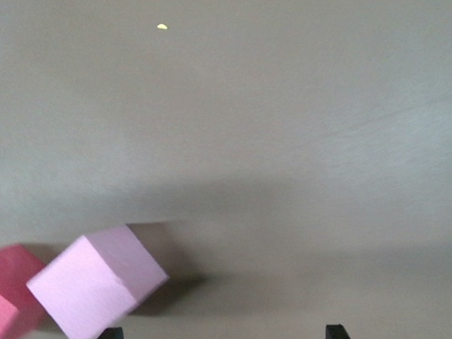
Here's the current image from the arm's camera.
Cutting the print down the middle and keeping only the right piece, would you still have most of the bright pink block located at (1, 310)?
No.
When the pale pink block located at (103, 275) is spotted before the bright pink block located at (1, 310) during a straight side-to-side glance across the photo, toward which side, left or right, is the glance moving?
Left.
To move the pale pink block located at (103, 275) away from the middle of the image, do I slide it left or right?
Left.
